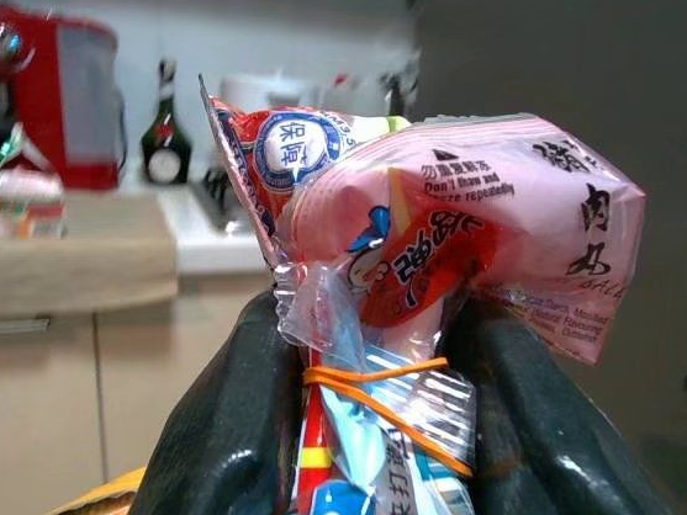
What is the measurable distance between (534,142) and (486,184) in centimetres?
1.5

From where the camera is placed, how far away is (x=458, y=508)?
2.35 inches

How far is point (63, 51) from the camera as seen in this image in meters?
0.788

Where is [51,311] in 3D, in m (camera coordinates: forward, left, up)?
(0.535, 0.318, -0.058)

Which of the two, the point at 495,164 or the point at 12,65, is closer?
the point at 495,164

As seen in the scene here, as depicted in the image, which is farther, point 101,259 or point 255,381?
point 101,259

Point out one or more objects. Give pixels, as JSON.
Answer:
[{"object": "orange rubber band", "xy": [396, 421]}]

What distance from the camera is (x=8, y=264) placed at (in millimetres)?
510

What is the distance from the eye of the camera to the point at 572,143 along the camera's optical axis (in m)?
0.079

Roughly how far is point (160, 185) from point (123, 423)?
490 mm

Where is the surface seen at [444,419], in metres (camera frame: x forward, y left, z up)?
(0.066, -0.013, -0.021)

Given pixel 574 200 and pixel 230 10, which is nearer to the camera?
pixel 574 200

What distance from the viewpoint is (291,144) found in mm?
79

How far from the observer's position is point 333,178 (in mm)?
68

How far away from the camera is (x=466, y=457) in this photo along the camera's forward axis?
64mm

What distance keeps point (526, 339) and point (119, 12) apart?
109.5 centimetres

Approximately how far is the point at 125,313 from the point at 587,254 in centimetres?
59.6

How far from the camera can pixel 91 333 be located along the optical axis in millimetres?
582
